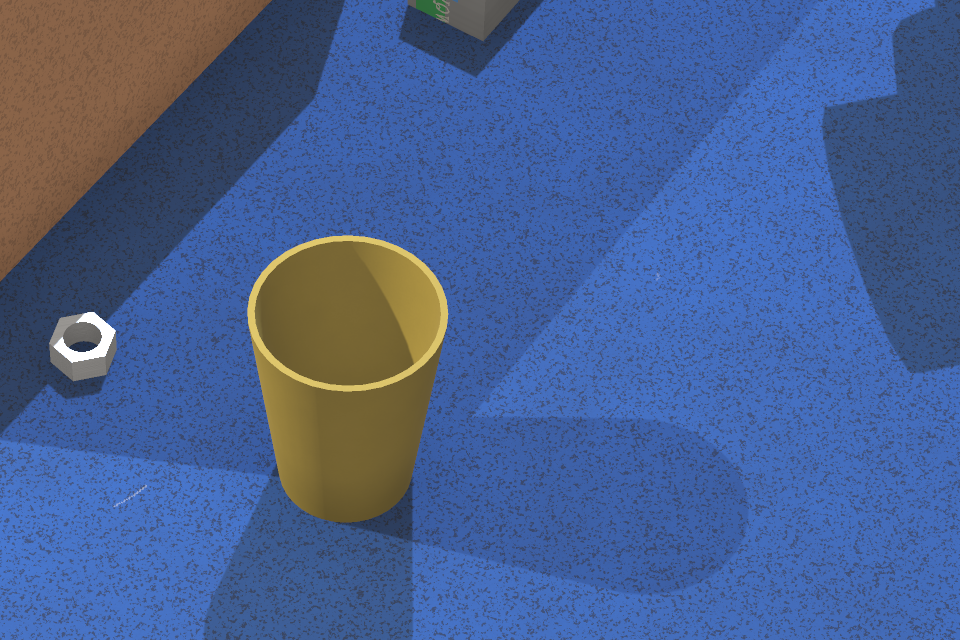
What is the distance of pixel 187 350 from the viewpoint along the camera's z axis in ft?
5.61

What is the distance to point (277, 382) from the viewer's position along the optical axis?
1.58 m

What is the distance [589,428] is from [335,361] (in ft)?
0.39

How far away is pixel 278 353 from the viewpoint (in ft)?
5.36

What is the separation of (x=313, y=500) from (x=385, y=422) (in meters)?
0.07

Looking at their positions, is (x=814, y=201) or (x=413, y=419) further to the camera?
(x=814, y=201)

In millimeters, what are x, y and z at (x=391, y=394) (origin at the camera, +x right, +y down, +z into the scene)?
(-36, 30, 1574)

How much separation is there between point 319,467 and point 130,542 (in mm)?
91

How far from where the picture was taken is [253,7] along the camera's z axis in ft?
6.01

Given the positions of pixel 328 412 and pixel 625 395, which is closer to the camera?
pixel 328 412

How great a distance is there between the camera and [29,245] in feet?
5.71

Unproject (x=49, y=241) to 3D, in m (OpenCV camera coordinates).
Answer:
(-0.194, -0.035, 1.747)

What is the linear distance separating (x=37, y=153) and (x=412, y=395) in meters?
0.23

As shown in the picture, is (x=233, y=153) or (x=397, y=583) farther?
(x=233, y=153)

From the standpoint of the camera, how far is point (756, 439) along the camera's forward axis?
1691 millimetres

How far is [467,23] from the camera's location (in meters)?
1.83

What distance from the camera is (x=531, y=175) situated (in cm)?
178.2
